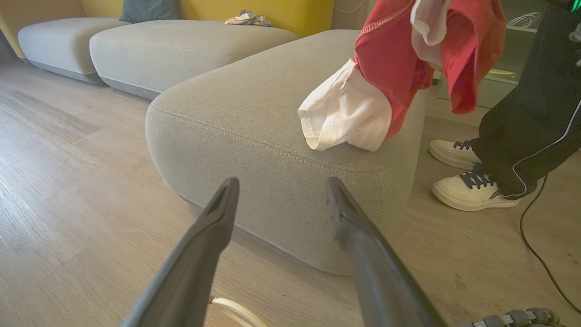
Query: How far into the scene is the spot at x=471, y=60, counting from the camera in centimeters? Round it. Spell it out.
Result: Eighteen centimetres.
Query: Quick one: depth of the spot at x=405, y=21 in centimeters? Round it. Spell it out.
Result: Twenty centimetres.
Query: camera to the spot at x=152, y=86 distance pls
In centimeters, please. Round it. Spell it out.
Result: One hundred nine centimetres.
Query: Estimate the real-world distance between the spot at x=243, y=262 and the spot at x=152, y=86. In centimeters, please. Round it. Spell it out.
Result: Ninety-nine centimetres.
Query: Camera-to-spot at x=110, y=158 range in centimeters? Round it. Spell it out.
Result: Eighty-six centimetres.
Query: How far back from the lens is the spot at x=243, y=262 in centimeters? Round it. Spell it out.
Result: Fifty-four centimetres.
